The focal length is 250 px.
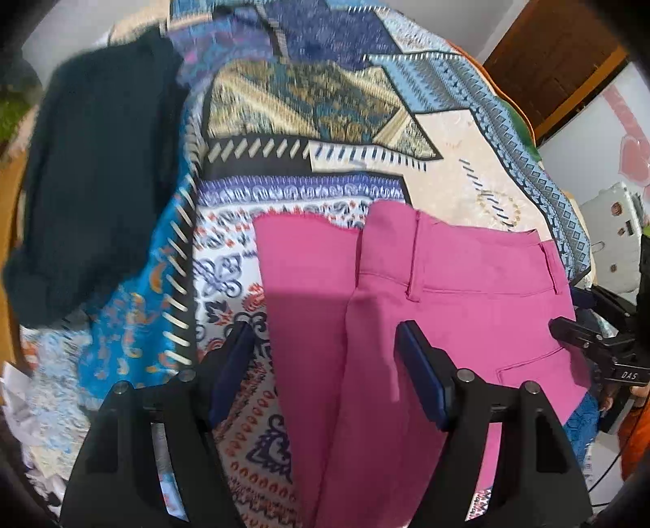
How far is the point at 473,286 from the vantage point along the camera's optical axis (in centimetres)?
13.4

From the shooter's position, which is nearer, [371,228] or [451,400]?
[451,400]

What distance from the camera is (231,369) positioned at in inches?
3.16

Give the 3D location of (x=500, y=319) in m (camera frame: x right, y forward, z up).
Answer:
(0.110, 0.128, -0.037)

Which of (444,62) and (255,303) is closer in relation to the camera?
(255,303)

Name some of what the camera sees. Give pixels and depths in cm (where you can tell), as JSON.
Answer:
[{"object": "dark teal garment", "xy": [97, 182]}, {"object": "patterned bedspread", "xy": [325, 121], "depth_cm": 19.1}]

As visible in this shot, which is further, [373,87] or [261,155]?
[373,87]

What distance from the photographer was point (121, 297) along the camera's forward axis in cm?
13.9

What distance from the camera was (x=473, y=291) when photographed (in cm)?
13.3

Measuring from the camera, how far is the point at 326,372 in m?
0.108

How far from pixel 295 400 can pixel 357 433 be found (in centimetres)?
3.3

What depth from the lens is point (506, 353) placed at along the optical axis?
0.384 feet

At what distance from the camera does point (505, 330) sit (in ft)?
0.409

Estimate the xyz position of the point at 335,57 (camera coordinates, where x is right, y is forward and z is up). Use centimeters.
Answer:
(1.4, 28.6, 31.1)

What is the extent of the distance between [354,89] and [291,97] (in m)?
0.106

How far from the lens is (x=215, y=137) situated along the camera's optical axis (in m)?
0.153

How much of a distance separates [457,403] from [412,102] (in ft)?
1.108

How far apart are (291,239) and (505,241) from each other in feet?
0.523
